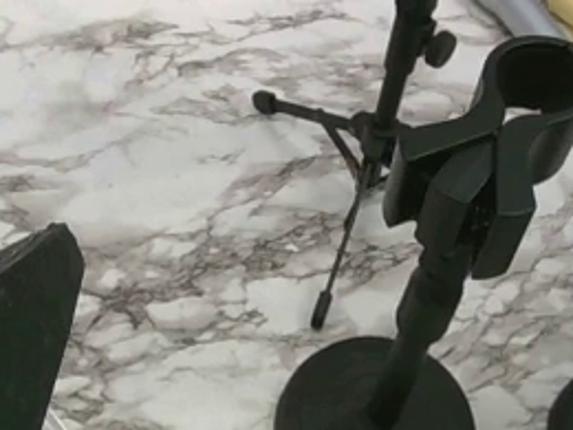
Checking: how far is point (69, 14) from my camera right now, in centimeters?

~68.0 centimeters.

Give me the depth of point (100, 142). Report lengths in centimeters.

~59.7 centimeters.

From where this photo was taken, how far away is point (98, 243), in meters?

~0.542 meters.

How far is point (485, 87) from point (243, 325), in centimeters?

~24.5 centimeters.

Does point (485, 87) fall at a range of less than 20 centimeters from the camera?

No.

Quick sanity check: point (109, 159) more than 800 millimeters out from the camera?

No.

